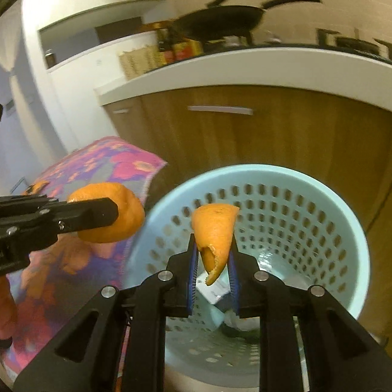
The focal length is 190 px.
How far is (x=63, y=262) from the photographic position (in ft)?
0.483

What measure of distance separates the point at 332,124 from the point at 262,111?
108 millimetres

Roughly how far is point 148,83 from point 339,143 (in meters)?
0.411

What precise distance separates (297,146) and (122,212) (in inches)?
9.76

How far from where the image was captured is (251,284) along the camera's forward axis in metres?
0.072

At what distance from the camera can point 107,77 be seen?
674mm

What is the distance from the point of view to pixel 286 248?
30.8cm

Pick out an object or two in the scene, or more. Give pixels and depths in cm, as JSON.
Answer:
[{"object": "smaller orange peel", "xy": [216, 229], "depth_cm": 10.1}]

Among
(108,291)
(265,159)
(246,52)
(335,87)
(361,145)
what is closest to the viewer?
(108,291)

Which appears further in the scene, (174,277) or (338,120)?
(338,120)

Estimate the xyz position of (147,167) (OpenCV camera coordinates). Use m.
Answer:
(-0.078, -0.044, 0.283)

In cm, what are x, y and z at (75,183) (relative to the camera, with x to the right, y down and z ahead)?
(-20.9, -2.1, 27.2)

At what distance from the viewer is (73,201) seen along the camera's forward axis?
0.099 m

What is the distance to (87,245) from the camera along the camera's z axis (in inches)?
6.39

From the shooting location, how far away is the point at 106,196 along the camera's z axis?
0.120 metres

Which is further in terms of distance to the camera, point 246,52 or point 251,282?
point 246,52

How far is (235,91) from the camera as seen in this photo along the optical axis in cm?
25.3

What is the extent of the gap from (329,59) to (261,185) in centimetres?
20.1
